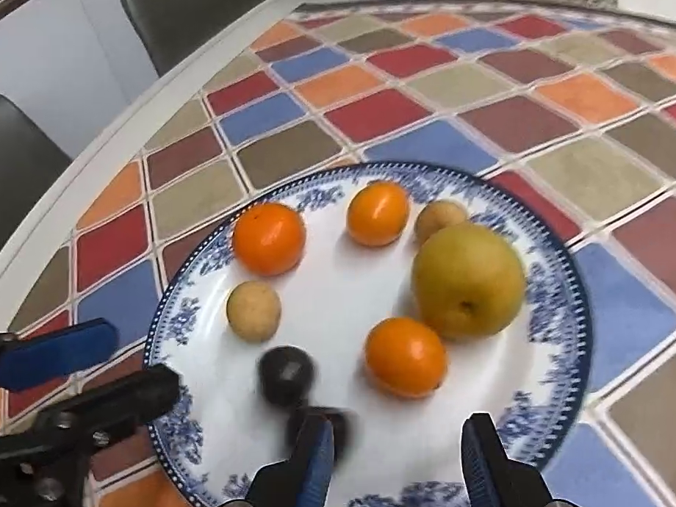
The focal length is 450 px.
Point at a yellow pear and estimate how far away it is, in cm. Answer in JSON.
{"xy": [465, 275], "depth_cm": 17.3}
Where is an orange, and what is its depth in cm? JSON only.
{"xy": [404, 351], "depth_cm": 17.1}
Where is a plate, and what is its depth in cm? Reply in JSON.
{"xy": [396, 500], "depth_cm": 15.7}
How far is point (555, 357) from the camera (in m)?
0.179
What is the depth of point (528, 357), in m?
0.184
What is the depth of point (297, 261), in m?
0.234
